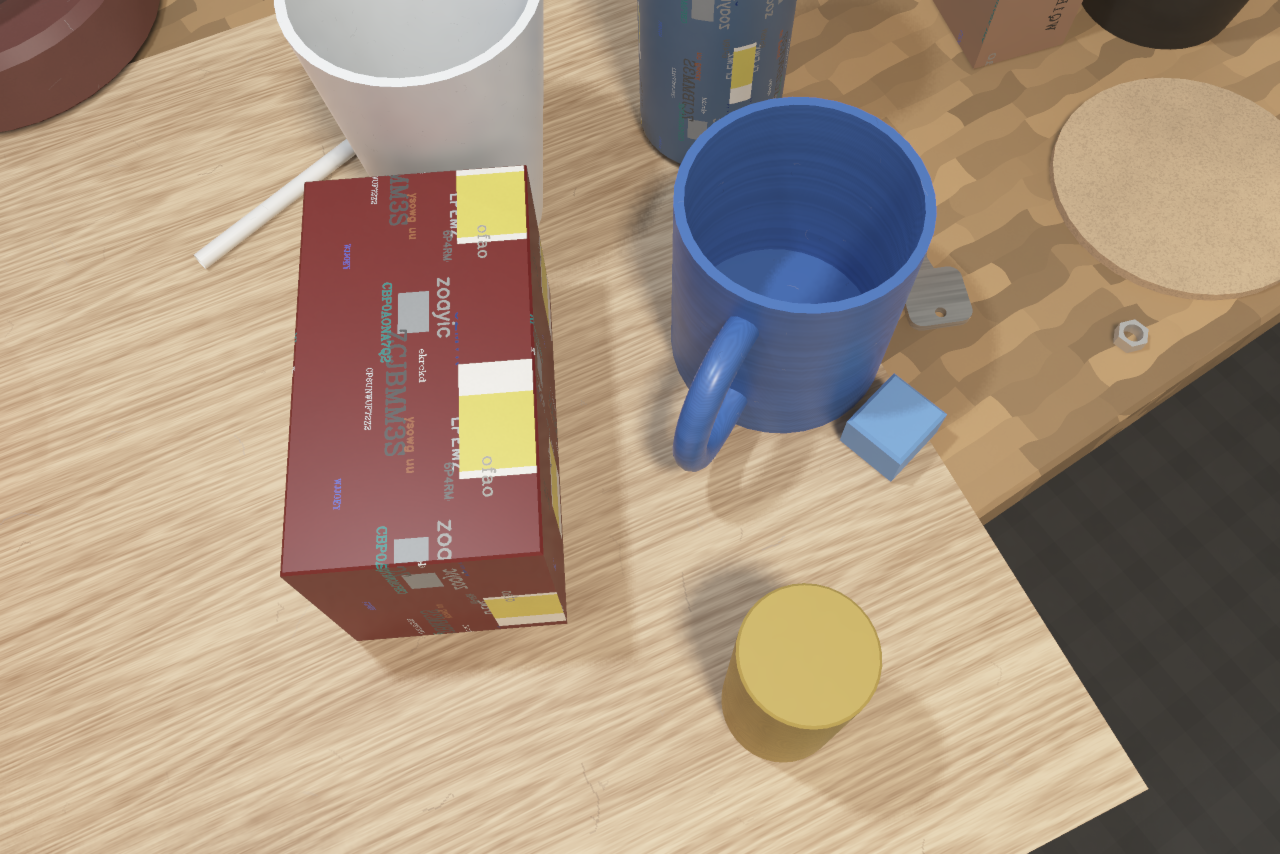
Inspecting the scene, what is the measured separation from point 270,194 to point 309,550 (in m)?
0.189

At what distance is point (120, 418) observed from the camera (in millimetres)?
361

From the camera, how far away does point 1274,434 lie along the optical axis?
1076 millimetres

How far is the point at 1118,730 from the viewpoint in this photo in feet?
3.151

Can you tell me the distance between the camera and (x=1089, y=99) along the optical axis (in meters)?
0.406

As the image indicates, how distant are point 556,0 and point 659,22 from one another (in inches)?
4.54

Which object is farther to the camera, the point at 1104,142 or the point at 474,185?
the point at 1104,142

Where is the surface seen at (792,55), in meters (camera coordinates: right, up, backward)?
(0.061, 0.149, -0.423)

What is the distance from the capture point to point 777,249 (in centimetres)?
37.9

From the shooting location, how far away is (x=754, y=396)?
0.332 m

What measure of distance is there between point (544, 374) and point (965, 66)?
0.747 feet

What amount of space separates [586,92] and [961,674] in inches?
10.12

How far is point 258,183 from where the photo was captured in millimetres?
401

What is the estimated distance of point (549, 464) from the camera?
1.007ft

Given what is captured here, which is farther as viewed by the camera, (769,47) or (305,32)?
(769,47)

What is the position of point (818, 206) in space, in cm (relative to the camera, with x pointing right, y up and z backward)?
(6.0, 7.4, -35.2)

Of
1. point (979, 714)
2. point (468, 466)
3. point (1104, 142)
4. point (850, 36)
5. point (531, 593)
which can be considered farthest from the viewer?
point (850, 36)
